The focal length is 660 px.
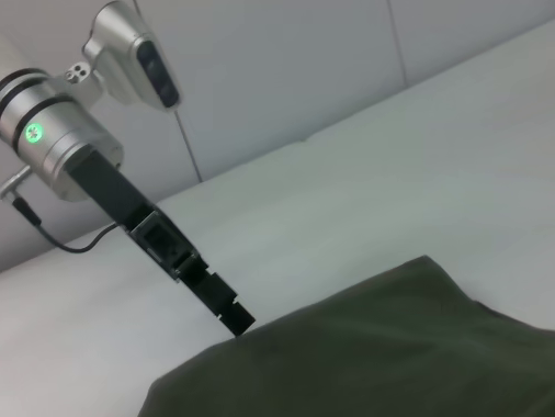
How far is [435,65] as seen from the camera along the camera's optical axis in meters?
1.092

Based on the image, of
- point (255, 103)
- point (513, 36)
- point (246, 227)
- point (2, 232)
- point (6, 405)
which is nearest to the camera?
point (6, 405)

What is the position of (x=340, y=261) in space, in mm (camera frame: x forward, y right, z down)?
(561, 53, 45)

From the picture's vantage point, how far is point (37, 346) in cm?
58.8

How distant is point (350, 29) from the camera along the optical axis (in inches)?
39.52

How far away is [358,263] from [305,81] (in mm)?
496

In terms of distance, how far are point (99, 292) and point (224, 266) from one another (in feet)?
0.433

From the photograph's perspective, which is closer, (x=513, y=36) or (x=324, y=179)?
(x=324, y=179)

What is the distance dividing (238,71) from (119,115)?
7.01 inches

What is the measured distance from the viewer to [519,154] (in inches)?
26.18

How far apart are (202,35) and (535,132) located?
44.7cm

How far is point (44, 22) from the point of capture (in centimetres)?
81.0

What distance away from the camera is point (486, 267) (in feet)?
1.580

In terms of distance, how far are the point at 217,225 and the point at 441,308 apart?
360mm

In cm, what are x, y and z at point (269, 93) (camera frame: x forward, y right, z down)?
(96.2, -1.2, -16.5)

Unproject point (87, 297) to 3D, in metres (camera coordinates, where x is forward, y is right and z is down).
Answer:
(0.657, -0.187, 0.088)

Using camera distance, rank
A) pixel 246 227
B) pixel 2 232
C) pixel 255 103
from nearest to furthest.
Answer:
pixel 246 227
pixel 2 232
pixel 255 103

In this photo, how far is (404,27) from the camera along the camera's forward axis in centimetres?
104.9

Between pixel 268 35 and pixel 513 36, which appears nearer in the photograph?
pixel 268 35

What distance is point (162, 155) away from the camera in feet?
2.971

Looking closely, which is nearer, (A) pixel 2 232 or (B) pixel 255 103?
(A) pixel 2 232

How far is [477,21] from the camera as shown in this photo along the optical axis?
3.649ft

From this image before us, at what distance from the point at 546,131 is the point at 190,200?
1.419 ft
